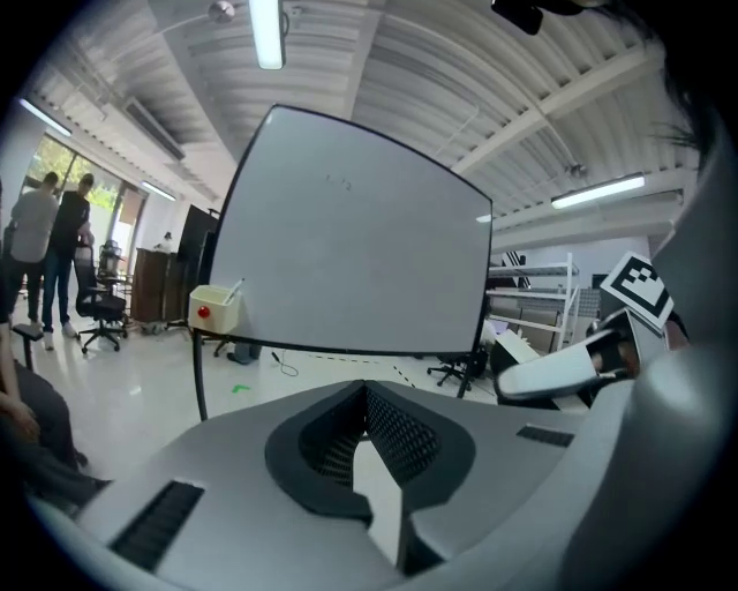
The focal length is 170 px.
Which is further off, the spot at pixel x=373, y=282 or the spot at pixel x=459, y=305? The spot at pixel x=459, y=305
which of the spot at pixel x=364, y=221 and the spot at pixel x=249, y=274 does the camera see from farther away The spot at pixel x=364, y=221
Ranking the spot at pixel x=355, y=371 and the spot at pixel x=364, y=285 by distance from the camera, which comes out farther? The spot at pixel x=355, y=371
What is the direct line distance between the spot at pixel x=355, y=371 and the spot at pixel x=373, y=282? 1.930 m
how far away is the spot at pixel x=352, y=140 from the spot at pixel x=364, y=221 0.341 m
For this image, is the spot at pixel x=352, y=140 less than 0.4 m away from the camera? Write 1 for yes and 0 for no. 0
